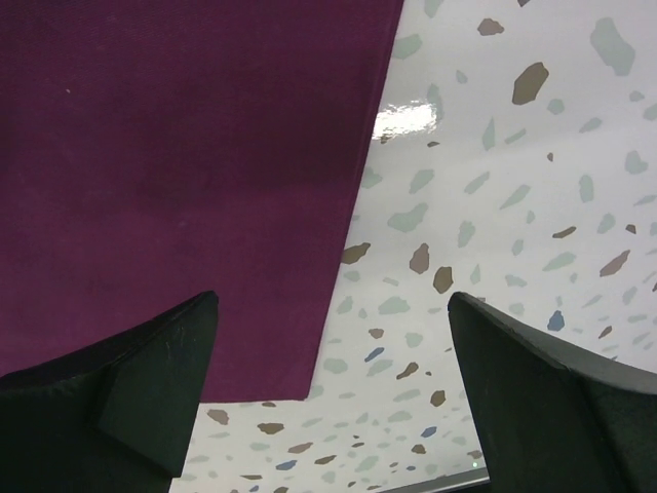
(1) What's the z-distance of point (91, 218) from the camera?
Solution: approx. 7.0 in
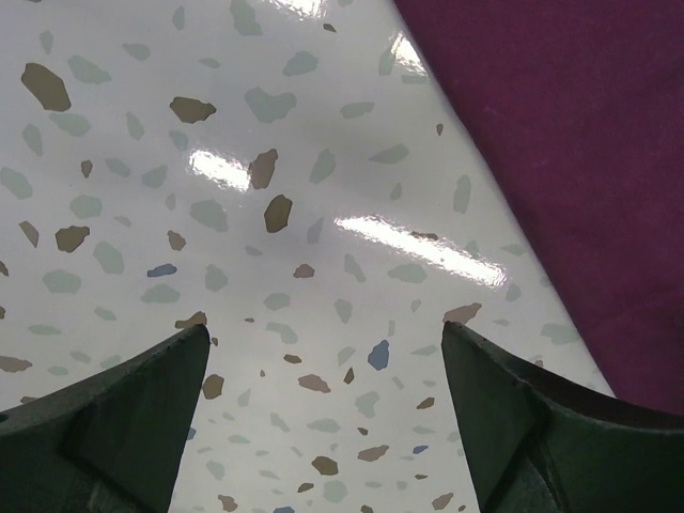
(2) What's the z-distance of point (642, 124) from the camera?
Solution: approx. 7.4 in
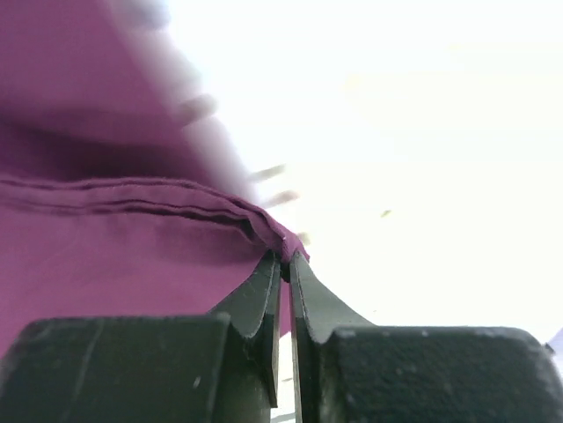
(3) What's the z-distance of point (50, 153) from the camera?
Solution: approx. 5.4 in
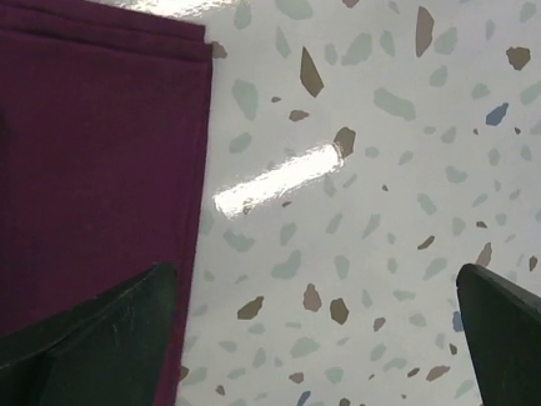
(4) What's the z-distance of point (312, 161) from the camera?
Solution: approx. 11.3 in
